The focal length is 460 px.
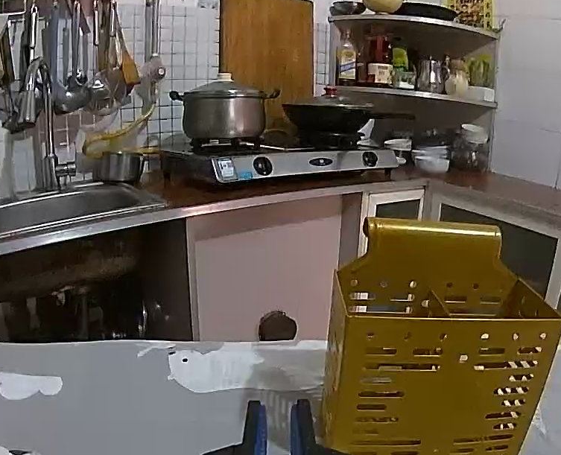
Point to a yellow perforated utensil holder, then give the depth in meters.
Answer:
(434, 357), 0.259 meters

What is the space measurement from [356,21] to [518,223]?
3.556 feet

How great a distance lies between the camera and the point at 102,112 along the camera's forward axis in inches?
53.71

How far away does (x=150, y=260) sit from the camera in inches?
47.20

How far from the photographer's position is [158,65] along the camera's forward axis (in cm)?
140.8

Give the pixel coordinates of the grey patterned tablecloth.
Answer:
(54, 409)

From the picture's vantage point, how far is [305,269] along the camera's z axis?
139.0 centimetres

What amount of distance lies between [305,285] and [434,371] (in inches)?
45.26

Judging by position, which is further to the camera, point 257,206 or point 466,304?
point 257,206

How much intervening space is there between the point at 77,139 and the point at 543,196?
1562 millimetres

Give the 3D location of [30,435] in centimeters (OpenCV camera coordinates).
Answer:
(-19.9, 15.6, 29.7)

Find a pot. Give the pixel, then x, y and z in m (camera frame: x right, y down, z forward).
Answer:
(222, 112), at (-0.159, -0.325, 1.256)

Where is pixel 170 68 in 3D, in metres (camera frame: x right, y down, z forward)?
(-0.375, -0.564, 1.509)

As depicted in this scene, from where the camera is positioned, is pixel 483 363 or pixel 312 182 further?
pixel 312 182

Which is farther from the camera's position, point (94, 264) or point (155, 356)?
point (94, 264)

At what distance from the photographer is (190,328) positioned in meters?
1.150

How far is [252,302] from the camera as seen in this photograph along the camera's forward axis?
1.286m

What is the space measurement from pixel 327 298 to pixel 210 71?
2.972 feet

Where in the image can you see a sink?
(54,216)

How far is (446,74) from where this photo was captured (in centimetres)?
177.9

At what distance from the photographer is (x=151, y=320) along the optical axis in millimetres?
1333
